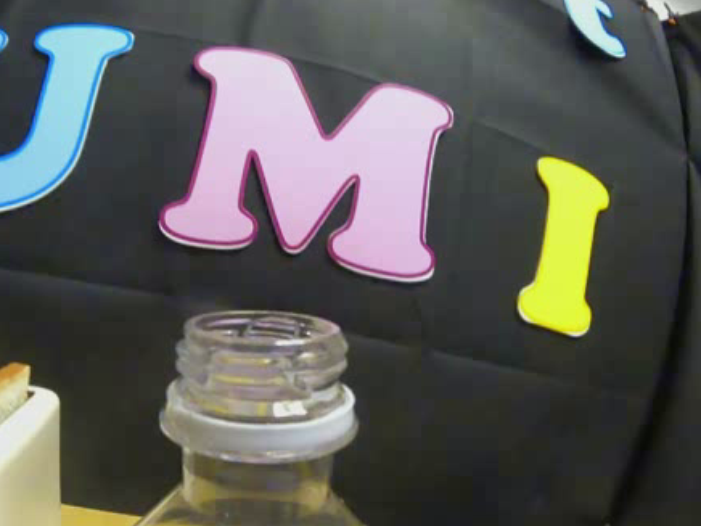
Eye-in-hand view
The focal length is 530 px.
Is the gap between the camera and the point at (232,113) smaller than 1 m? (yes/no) yes
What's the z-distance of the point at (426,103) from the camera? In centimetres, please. Its depth is about 73.1 cm.
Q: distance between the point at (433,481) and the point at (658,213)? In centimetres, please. Roughly 74.2 cm in a straight line.
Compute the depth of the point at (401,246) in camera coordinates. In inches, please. 27.0 in.
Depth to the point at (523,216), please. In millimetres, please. Roughly 775 mm from the viewpoint.
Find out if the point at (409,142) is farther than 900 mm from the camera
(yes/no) no
